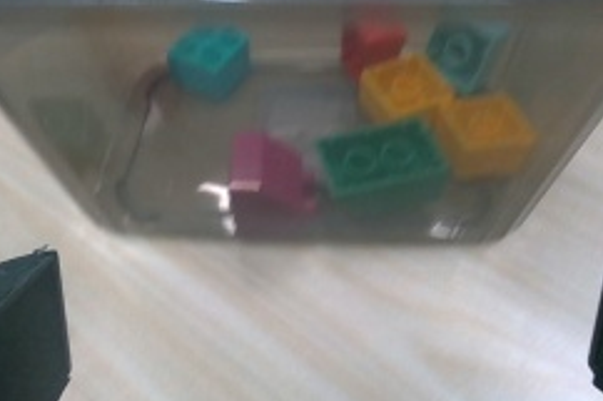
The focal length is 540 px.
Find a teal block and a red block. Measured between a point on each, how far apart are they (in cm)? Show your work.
Teal block: at (210, 51), depth: about 14.4 cm
Red block: at (372, 38), depth: about 13.6 cm
Offset across the image: about 4.2 cm
Depth offset = 14.4 - 13.6 = 0.8 cm
Total distance = sqrt(offset across the image^2 + depth offset^2) = sqrt(4.2^2 + 0.8^2) = 4.3 cm
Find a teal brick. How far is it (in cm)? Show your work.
Pixel: (382, 163)
Opposite edges: (328, 179), (443, 155)
Size in the image = sqrt((443 - 328)^2 + (179 - 155)^2) = 117 px
True size: about 4.0 cm
Distance = focal length * true size / size in the image = 540 * 4.0 / 117 = 18.5 cm
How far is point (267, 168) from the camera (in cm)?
19.0
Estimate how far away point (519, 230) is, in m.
0.236
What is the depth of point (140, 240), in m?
0.244
